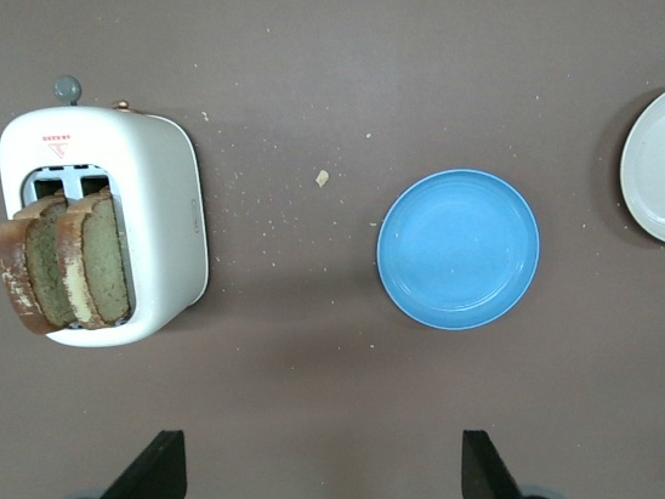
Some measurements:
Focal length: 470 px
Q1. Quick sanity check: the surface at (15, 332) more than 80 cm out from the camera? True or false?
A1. false

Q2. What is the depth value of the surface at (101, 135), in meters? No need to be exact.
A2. 0.42 m

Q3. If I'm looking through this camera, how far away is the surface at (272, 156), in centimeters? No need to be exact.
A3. 57 cm

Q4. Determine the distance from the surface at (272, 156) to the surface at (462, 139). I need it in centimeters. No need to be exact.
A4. 23 cm

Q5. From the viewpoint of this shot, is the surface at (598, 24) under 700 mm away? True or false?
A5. true

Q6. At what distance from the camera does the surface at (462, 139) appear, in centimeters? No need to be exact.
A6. 56 cm

